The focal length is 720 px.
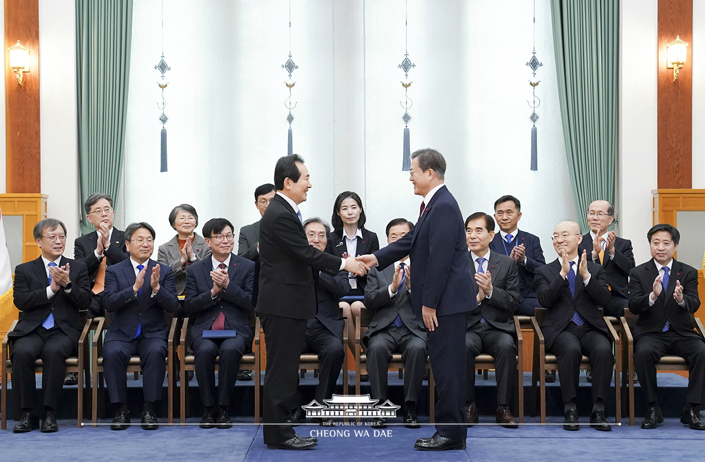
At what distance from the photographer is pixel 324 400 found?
4.44 metres

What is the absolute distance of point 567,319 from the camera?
4.57 m

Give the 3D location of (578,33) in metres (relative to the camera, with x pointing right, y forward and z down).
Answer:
(2.11, 6.70, -1.85)

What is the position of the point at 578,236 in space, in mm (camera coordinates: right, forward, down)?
(1460, 4617, 38)

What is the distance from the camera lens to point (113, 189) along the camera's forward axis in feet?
21.8

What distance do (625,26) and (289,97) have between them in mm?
3217

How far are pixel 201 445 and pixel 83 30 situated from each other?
4.39m

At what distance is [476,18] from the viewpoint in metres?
6.99

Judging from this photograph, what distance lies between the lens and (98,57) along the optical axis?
6.61 meters

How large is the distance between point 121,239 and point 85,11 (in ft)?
8.35

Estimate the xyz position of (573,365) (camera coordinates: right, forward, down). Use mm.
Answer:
(1356, 4391, 825)

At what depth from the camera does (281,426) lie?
3762 millimetres

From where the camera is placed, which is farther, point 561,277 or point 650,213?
point 650,213

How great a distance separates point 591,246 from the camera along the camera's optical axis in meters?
5.31

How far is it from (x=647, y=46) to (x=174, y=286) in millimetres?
4819

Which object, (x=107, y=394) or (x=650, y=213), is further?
(x=650, y=213)

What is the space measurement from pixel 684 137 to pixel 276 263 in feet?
15.2

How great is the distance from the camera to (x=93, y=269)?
502cm

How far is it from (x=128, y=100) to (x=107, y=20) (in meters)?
0.74

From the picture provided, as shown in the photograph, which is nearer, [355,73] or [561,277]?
[561,277]

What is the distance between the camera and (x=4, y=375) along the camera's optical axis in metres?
4.36
